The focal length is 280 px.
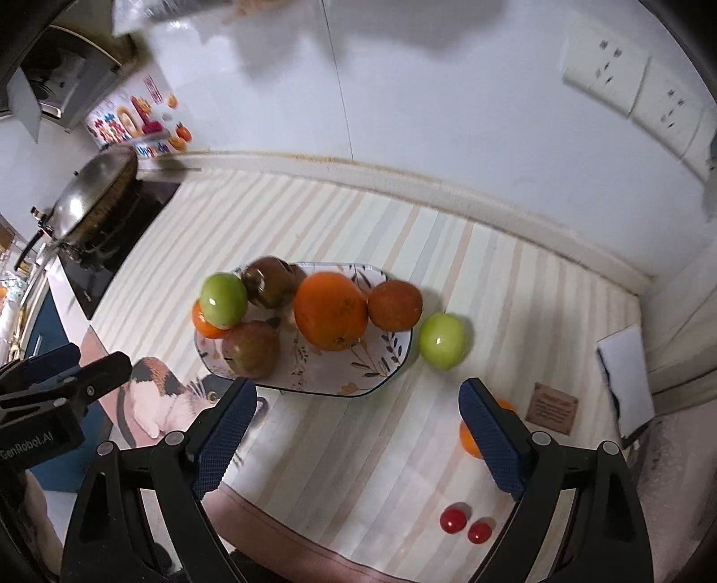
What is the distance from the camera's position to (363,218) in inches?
16.00

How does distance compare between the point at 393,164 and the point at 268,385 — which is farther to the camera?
the point at 393,164

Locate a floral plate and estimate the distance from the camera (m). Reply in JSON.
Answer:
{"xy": [323, 381], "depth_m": 0.291}

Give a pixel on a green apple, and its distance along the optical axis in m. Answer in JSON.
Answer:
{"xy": [223, 299], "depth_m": 0.262}

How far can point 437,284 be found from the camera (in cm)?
34.4

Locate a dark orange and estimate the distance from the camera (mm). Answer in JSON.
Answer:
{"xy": [395, 304], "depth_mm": 262}

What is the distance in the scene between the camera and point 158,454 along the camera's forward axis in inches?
2.39

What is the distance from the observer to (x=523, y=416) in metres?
0.258

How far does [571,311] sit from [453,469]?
26.1 cm

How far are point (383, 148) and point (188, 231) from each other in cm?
38.7

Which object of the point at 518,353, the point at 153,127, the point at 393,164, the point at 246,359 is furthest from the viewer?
the point at 153,127

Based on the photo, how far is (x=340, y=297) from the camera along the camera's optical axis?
0.859ft

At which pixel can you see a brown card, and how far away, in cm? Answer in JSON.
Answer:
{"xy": [551, 408], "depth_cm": 25.5}

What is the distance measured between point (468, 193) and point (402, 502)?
1.325ft

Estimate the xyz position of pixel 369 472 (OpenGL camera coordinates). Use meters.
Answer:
(0.014, -0.178, -0.257)

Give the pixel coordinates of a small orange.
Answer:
(468,438)

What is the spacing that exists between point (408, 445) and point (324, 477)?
9.8cm

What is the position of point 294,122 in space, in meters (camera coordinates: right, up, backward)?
(-0.100, 0.292, -0.369)

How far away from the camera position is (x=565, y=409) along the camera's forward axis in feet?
0.821

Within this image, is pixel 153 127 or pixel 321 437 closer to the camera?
pixel 321 437

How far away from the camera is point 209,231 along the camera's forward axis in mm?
446

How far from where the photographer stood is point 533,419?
25.4 centimetres
